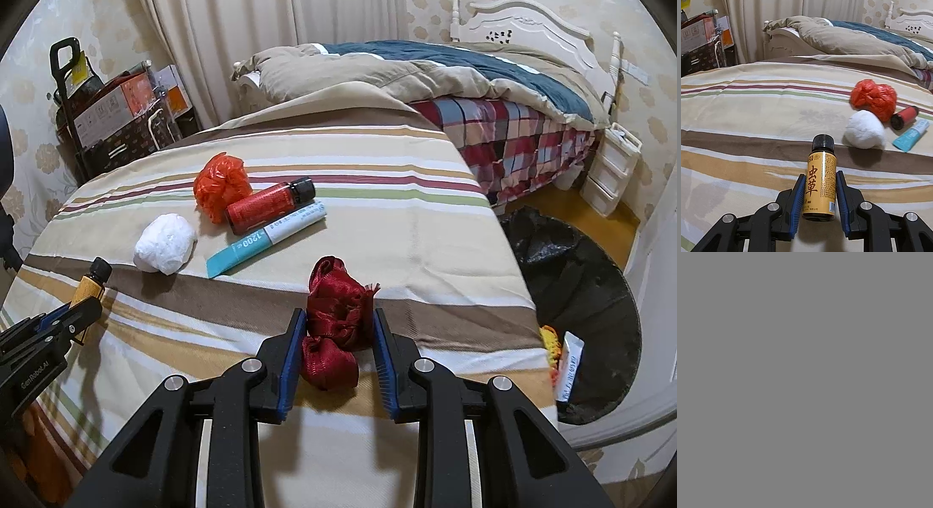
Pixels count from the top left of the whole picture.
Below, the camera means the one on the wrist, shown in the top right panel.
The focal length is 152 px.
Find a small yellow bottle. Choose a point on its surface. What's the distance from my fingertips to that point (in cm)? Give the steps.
Where the fingertips would meet: pixel (819, 179), depth ≈ 13.1 cm
Small yellow bottle: pixel (820, 184), depth ≈ 10.0 cm
Ahead = object depth - fingertip depth = 10.0 - 13.1 = -3.1 cm
Right of the fingertips ≈ 0.1 cm
Down from the fingertips ≈ -0.5 cm
Straight-line distance = sqrt(ahead^2 + right^2 + down^2) = sqrt((-3.1)^2 + 0.1^2 + (-0.5)^2) = 3.1 cm
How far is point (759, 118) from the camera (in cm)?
19.1
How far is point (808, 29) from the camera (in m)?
0.59
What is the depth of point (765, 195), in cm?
12.4
